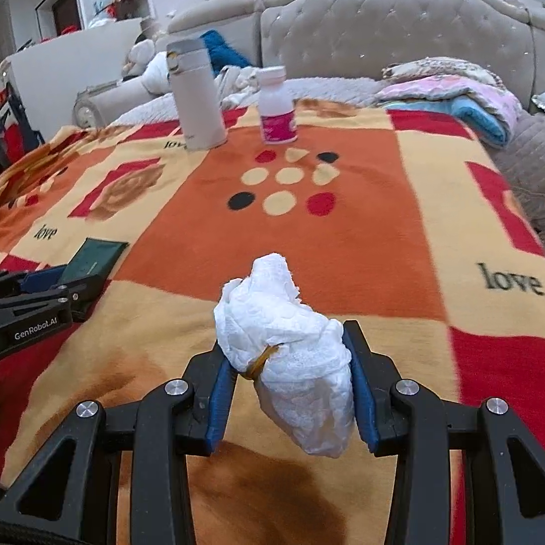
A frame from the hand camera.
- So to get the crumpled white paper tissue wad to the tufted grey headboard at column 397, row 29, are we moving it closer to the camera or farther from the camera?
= farther
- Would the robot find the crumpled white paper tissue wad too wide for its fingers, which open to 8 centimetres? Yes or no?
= No.
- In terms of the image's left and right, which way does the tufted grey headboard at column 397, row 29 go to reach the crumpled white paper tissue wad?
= left
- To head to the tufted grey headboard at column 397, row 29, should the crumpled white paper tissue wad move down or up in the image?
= up
